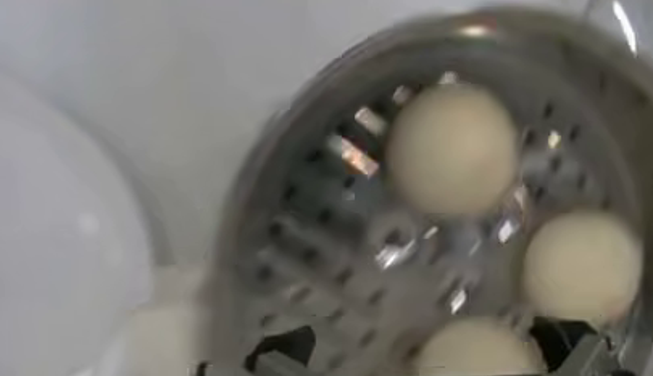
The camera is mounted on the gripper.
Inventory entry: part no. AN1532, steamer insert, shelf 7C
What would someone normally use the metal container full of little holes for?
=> Steaming or draining food
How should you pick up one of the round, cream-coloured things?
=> Gently, without squeezing hard
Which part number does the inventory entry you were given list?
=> AN1532
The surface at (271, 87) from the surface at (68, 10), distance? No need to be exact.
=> That's roughly 15 centimeters.
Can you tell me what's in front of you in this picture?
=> Three pale, round, bun-like items sit in a shiny metal container with a perforated bottom, with a smooth white rounded object to the left and my dark gripper tips at the bottom edge.
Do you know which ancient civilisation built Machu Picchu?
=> The Inca
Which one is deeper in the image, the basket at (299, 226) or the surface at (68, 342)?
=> The more distant is the surface at (68, 342).
